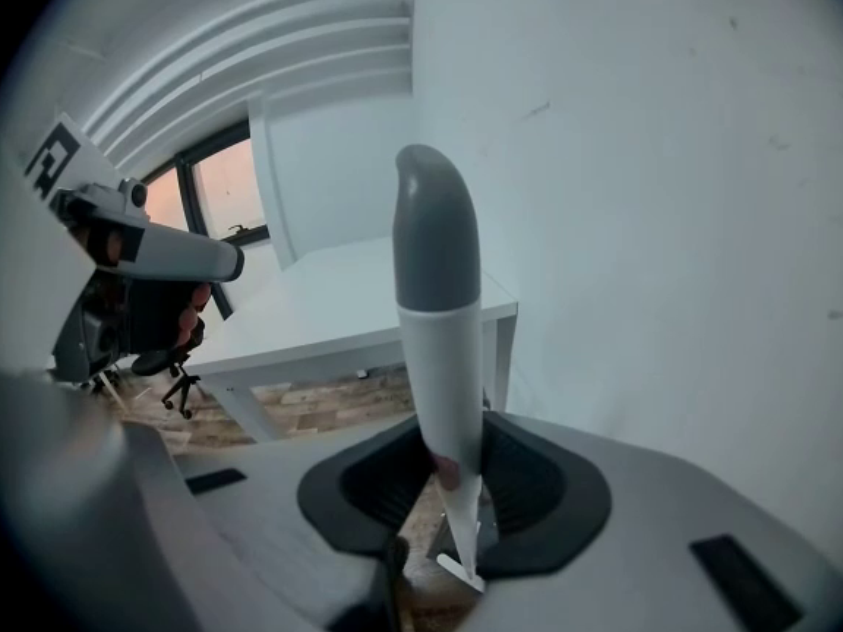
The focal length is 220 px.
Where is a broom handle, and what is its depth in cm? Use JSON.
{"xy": [435, 316], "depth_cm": 6.2}
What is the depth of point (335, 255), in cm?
78.7
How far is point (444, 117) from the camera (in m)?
0.52
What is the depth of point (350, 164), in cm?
117.5
